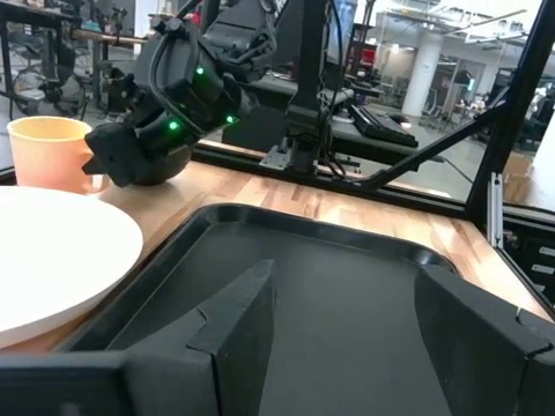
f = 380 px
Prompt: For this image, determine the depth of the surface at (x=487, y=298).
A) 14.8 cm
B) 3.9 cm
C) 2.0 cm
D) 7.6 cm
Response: D

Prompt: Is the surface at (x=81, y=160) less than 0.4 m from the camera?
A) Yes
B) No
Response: B

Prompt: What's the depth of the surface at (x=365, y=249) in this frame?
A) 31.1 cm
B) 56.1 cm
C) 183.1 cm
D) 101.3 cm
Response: B

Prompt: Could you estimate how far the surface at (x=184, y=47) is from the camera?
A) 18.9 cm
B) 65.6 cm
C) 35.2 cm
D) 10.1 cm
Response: C

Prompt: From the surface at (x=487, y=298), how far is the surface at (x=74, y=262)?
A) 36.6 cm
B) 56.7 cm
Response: A

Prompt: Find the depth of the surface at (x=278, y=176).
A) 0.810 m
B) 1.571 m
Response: A

